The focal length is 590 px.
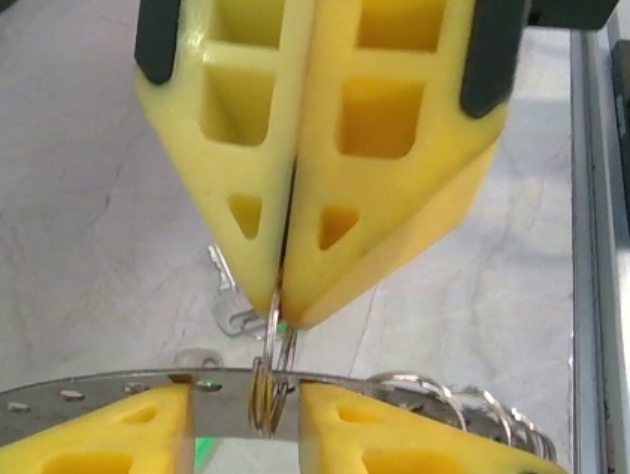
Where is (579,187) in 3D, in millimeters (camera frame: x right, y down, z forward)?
(156, -30, 366)

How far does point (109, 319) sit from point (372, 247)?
20.5 centimetres

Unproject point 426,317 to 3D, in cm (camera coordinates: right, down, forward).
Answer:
(5.1, 3.7, 28.5)

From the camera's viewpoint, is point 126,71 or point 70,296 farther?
point 126,71

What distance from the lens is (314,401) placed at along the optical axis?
8.5 centimetres

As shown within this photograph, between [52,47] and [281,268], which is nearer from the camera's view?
[281,268]

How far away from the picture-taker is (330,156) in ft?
0.248

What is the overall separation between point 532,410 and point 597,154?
0.196m

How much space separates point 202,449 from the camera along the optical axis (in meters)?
0.227

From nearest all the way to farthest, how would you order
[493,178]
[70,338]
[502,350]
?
[70,338]
[502,350]
[493,178]

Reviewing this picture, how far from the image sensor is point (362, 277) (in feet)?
0.263

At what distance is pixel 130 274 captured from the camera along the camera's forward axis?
26.9 cm

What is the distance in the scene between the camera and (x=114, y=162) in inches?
12.27

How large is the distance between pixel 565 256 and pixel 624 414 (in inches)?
3.32

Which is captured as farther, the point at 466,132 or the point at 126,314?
the point at 126,314

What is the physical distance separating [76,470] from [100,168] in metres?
0.260

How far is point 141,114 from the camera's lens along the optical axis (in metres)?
0.339

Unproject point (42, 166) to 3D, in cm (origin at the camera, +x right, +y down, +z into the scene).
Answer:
(-14.7, -3.8, 30.1)

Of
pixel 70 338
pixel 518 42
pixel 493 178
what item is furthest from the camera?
pixel 493 178

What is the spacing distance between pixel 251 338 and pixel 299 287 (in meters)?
0.189

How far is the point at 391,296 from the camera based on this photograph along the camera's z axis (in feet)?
0.946

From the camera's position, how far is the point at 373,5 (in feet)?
0.245

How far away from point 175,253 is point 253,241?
212 mm
